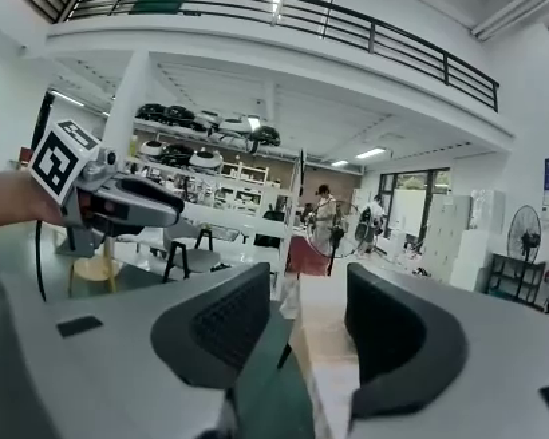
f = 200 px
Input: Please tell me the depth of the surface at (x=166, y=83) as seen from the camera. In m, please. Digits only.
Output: 2.938
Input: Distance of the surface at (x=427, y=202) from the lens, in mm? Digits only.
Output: 3964
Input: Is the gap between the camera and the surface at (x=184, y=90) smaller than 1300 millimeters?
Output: no
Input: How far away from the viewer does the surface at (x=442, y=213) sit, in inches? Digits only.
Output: 115.7
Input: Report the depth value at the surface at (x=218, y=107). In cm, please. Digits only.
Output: 395.3
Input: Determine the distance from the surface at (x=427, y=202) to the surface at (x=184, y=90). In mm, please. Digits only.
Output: 5824
